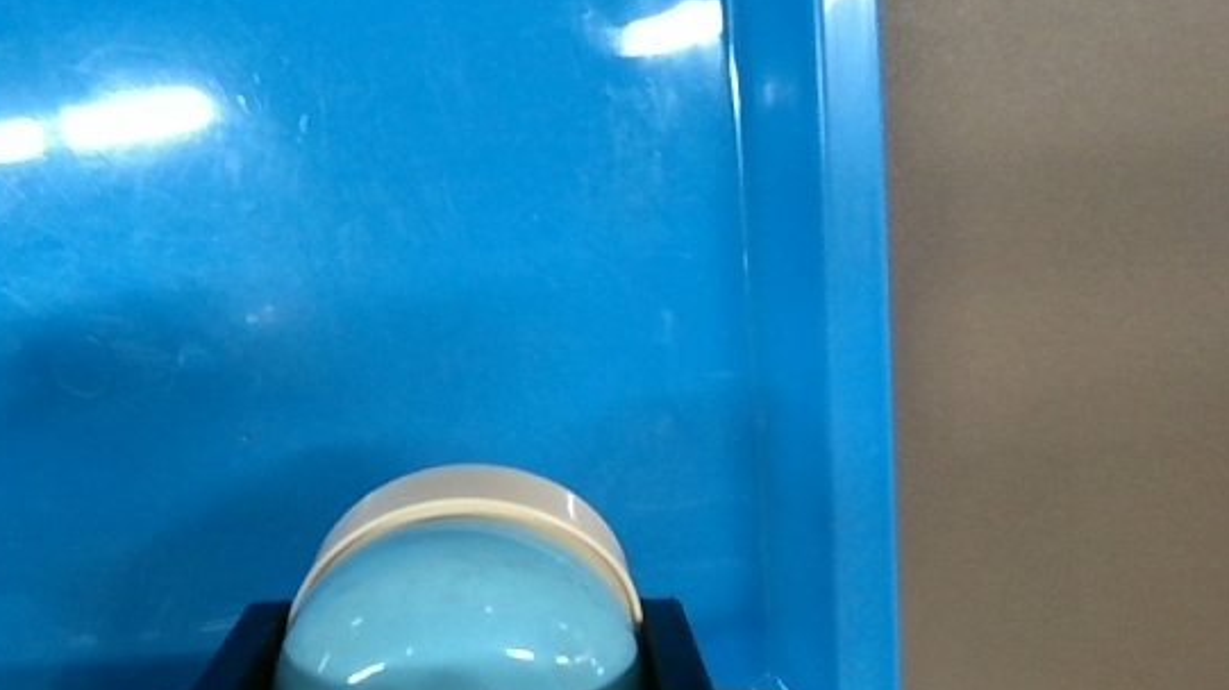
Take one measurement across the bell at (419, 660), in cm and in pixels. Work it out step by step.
Real span ≈ 5.3 cm
Edges: (280, 660), (639, 660)
Apparent span = 639 - 280 = 359 px
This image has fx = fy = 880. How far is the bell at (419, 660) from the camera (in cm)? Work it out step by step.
Distance = focal length * real span / apparent span = 880 * 5.3 / 359 = 13.0 cm
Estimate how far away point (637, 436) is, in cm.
22.1
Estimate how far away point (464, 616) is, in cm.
12.2
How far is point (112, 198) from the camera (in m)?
0.218
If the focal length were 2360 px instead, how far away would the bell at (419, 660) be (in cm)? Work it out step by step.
Distance = focal length * real span / apparent span = 2360 * 5.3 / 359 = 34.8 cm
